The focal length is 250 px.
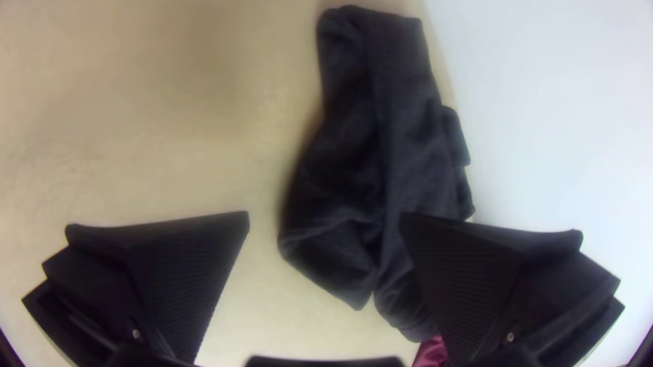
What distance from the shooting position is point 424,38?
233 millimetres

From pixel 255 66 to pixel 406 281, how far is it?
0.223 meters

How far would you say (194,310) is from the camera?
0.066 m

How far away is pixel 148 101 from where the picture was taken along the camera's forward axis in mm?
106

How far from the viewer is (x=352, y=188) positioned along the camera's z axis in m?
0.168

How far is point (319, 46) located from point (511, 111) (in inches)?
16.89

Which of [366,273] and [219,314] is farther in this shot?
[366,273]

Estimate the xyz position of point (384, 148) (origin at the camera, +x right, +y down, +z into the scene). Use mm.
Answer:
(43, -25, 175)

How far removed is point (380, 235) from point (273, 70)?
149mm

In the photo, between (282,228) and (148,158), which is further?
(282,228)

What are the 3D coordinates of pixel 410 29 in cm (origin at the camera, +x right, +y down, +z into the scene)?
(8.7, -15.5, 20.5)

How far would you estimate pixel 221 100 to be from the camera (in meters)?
0.135

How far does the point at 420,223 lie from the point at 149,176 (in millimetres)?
134

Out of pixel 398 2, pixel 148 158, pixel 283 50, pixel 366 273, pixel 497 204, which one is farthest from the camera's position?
pixel 497 204

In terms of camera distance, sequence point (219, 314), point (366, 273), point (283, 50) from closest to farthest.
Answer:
point (219, 314) < point (283, 50) < point (366, 273)

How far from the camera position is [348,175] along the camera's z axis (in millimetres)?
170

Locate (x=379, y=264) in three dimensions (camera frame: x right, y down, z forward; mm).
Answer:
(45, 71, 201)

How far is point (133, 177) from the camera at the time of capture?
0.102 metres

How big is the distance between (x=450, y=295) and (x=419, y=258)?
0.93 inches

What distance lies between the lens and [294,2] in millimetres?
166

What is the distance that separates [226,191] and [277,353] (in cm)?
12.7

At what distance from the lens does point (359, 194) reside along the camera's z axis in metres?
0.168

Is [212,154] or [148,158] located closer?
[148,158]
